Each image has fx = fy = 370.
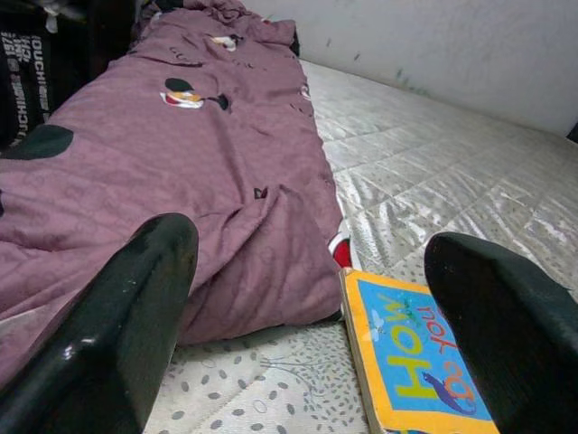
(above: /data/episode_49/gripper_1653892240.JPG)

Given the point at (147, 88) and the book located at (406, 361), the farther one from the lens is the point at (147, 88).
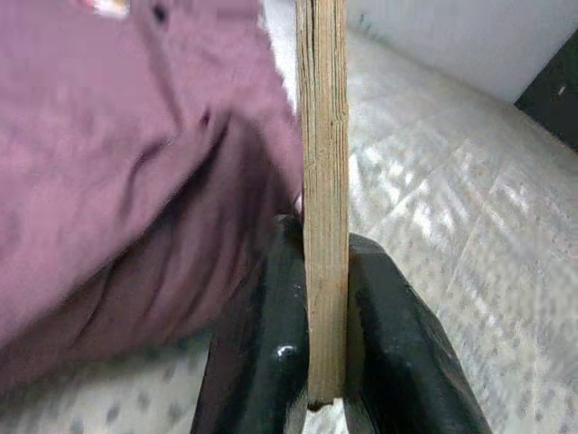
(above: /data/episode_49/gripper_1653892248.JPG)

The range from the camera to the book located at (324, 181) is 2.9 inches.
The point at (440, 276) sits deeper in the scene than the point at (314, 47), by 11.2 inches.
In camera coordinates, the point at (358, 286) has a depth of 2.7 inches.
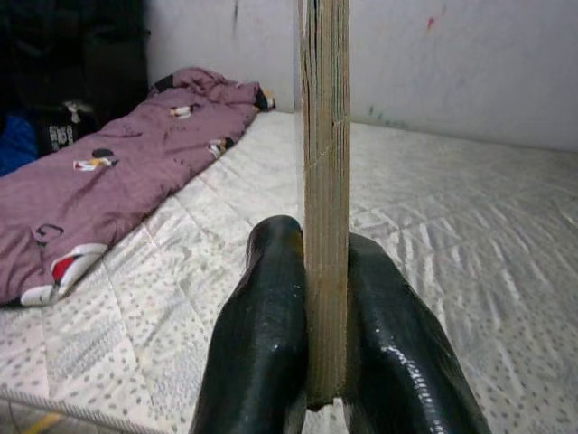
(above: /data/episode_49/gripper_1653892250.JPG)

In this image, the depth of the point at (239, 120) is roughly 51.0 inches.
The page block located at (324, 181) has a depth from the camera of 2.5 inches.
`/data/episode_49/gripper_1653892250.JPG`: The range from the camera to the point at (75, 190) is 32.3 inches.
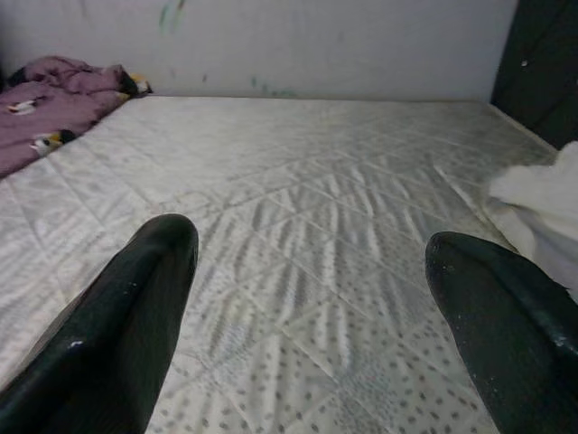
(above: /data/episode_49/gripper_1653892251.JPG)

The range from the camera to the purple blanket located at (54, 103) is 46.6 inches.
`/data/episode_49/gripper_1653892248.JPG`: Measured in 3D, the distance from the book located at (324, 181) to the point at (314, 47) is 1.1 inches.
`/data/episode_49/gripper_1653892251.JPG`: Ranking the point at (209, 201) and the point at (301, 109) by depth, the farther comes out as the point at (301, 109).
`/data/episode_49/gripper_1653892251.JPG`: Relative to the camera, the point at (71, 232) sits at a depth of 25.1 inches.
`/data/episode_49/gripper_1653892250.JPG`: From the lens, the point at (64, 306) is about 22.1 inches away.
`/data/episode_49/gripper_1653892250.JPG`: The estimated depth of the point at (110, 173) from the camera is 35.7 inches.
